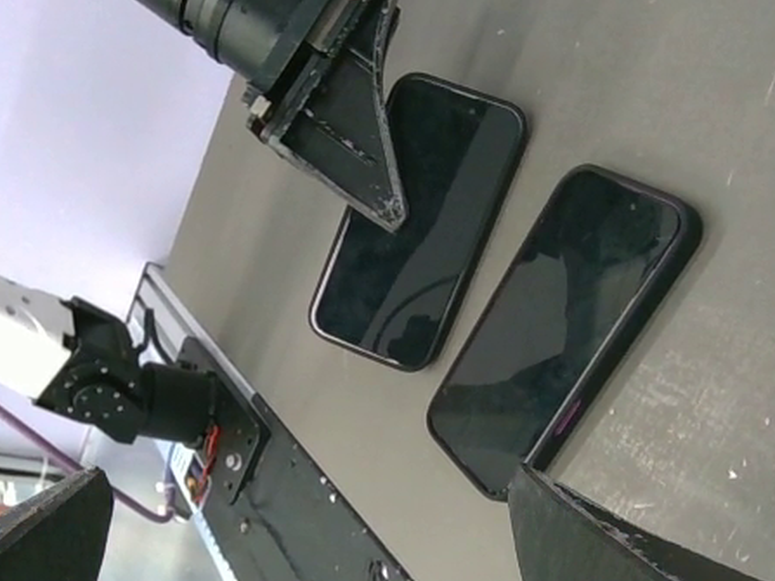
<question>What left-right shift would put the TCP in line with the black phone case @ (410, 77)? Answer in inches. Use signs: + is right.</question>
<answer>2.0</answer>
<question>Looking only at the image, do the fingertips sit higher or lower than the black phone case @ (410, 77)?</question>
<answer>lower</answer>
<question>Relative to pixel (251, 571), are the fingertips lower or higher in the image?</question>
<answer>higher</answer>
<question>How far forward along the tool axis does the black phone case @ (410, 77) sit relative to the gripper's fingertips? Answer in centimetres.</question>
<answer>30.1</answer>
